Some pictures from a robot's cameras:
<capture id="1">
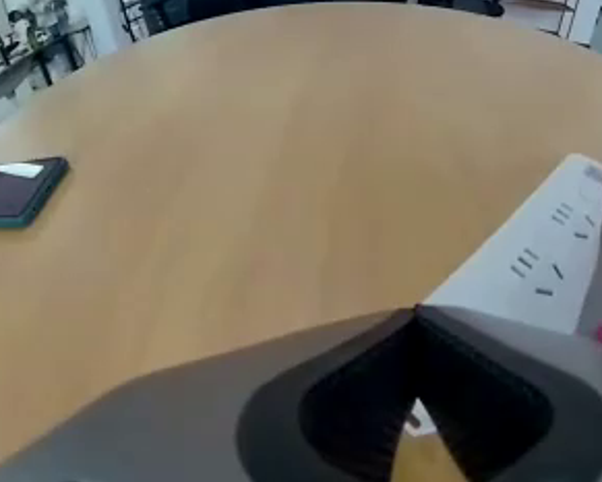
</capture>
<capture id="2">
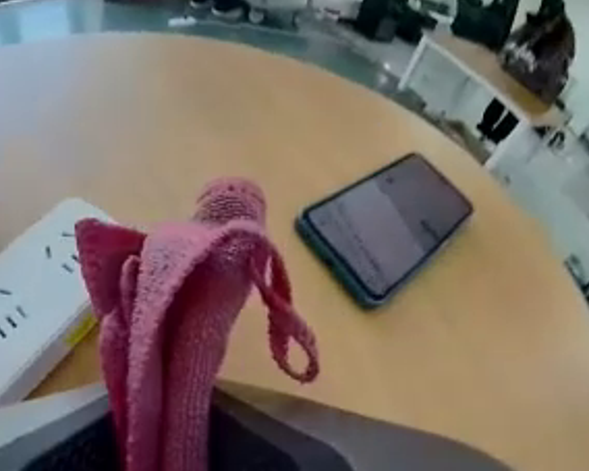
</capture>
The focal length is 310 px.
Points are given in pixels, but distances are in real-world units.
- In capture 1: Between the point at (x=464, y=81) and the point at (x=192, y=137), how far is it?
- Roughly 29 cm
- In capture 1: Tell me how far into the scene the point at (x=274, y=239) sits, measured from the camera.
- Roughly 21 cm
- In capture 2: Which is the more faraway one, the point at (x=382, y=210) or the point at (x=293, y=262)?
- The point at (x=382, y=210)
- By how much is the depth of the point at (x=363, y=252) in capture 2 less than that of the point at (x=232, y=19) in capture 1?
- 31 cm
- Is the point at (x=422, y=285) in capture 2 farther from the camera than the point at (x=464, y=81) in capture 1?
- Nope
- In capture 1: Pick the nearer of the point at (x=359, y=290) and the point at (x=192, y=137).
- The point at (x=359, y=290)
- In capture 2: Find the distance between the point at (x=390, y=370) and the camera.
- Roughly 19 cm
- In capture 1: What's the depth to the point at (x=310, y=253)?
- Roughly 20 cm
